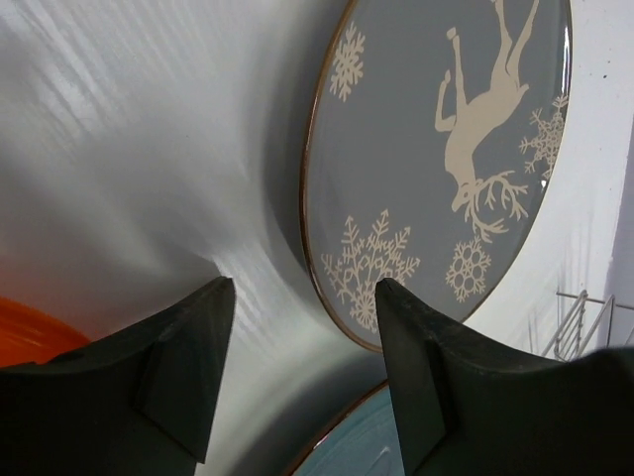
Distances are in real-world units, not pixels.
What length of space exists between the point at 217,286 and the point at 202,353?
2.8 centimetres

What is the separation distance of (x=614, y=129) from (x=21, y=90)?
48.4 cm

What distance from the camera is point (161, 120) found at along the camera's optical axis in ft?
0.387

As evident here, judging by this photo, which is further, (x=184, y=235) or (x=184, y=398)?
(x=184, y=235)

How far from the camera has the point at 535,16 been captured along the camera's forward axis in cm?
20.4

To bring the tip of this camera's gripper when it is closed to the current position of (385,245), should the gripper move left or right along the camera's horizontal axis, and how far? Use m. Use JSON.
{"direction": "right", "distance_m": 0.039}

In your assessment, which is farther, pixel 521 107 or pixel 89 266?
pixel 521 107

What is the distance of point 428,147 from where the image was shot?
0.193 meters

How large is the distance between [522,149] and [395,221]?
0.386ft

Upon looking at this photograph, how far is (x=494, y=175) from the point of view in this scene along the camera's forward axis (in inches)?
9.44

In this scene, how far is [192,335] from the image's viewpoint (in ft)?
0.346

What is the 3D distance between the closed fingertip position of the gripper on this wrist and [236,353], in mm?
45

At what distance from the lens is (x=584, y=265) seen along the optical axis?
0.468m

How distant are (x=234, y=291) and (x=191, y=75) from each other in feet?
0.257

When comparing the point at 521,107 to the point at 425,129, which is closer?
the point at 425,129

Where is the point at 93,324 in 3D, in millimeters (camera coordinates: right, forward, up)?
(-72, 123, -26)

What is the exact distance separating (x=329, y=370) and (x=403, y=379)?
0.104m

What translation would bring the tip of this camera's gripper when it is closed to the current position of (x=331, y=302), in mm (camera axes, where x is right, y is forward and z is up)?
(11, 16, -9)

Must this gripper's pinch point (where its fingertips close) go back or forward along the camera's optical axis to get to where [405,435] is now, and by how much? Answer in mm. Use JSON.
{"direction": "back", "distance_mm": 39}

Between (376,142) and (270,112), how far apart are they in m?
0.050

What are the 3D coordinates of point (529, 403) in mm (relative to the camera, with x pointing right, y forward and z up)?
(26, 48, -20)

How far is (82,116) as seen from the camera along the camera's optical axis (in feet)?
0.344

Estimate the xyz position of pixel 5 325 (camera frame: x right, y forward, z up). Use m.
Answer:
(-0.083, 0.102, -0.022)

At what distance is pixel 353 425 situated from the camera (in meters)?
0.216

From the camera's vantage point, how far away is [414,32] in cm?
15.9

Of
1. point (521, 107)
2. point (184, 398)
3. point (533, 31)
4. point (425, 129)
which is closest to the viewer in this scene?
point (184, 398)

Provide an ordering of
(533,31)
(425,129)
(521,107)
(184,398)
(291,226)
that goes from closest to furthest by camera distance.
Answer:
(184,398) < (291,226) < (425,129) < (533,31) < (521,107)
